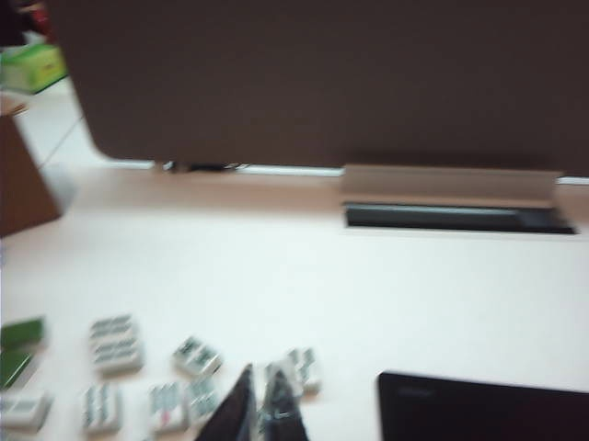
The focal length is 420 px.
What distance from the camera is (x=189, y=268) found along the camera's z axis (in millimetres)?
579

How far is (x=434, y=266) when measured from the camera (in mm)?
604

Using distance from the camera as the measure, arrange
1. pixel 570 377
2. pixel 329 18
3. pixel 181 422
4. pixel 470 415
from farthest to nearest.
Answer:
1. pixel 329 18
2. pixel 570 377
3. pixel 470 415
4. pixel 181 422

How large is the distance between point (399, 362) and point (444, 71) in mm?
411

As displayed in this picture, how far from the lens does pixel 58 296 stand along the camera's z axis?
0.53 metres

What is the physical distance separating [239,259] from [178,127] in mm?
253

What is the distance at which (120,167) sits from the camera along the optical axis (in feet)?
2.49

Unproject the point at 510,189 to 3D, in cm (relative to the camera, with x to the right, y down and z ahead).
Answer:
(36.1, -5.6, 73.0)

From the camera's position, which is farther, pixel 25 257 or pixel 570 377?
pixel 25 257

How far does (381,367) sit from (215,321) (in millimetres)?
205

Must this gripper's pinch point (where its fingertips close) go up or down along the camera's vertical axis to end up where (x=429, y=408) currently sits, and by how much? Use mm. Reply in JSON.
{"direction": "down", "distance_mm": 158}

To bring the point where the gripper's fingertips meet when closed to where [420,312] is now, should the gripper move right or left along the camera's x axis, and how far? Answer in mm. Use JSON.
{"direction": "right", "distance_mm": 161}

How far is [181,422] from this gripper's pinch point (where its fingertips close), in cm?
35.5

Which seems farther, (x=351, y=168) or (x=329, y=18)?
(x=351, y=168)

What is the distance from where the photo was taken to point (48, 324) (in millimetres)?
499

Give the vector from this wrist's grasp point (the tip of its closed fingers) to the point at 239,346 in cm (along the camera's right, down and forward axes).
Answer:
(-6.4, 10.8, 39.3)

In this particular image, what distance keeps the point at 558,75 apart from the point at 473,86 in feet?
0.39

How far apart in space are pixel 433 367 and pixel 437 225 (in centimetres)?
26.5

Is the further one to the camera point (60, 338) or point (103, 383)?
point (60, 338)

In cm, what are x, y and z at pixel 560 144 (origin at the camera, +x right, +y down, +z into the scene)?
(42.6, -12.7, 69.4)

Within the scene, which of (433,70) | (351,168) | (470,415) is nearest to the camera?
(470,415)

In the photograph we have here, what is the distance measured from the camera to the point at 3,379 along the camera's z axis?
0.42 meters

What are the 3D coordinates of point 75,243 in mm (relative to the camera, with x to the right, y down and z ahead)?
(-327, 31, 608)

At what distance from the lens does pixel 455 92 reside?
63.0 cm

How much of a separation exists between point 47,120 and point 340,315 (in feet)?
2.48

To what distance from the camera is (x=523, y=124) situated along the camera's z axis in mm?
668

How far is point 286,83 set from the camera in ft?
2.05
